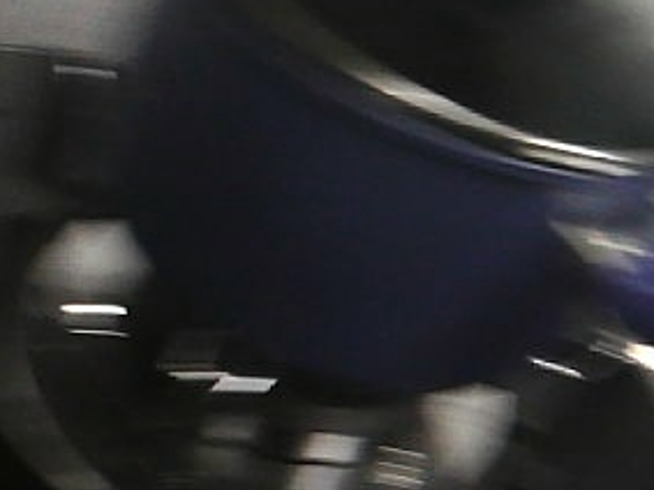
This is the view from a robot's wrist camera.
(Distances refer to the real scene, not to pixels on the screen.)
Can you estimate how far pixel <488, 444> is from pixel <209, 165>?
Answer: 152 mm
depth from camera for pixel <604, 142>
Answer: 248 mm
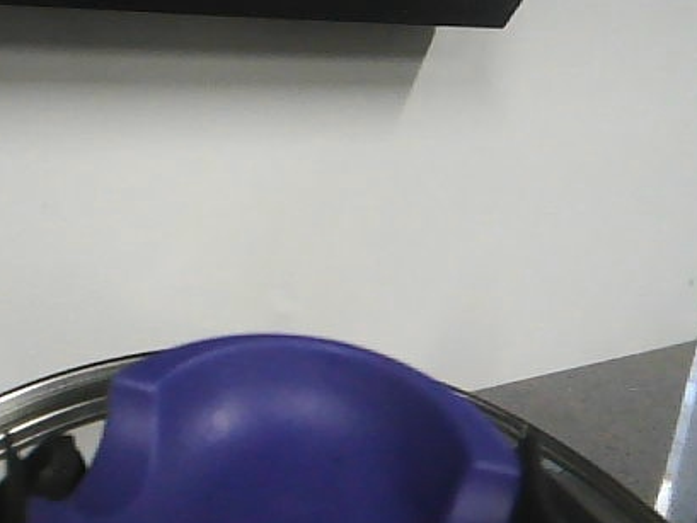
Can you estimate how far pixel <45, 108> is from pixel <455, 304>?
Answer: 348 mm
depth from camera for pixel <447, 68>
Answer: 585 mm
